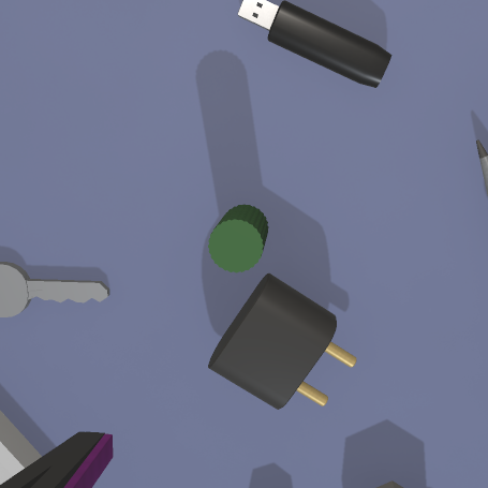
The lateral correction needed for the key at (20, 290) is to the left.
The lateral correction needed for the plug at (277, 344) is to the left.
The lateral correction needed for the cap is to the left.
